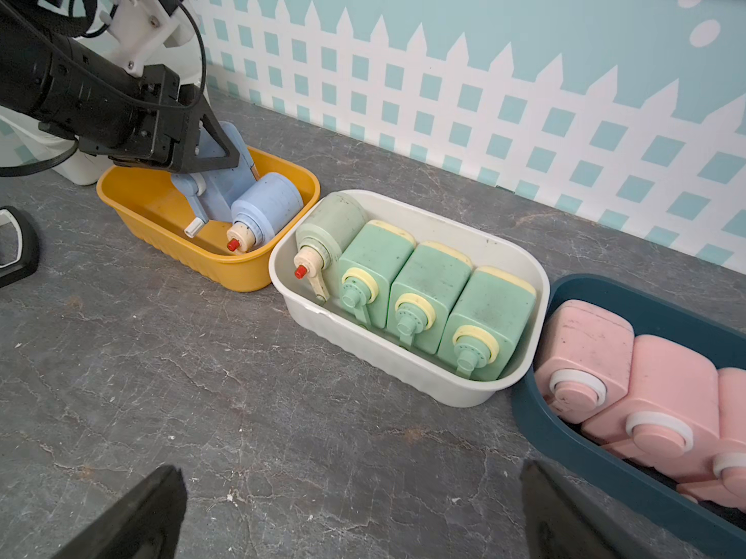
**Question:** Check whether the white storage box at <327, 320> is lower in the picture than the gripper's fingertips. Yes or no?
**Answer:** no

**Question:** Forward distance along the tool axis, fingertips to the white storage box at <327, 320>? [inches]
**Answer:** 7.8 in

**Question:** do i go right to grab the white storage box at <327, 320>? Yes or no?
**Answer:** no

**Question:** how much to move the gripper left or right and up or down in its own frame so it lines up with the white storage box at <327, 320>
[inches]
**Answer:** left by 0.8 in and down by 2.5 in

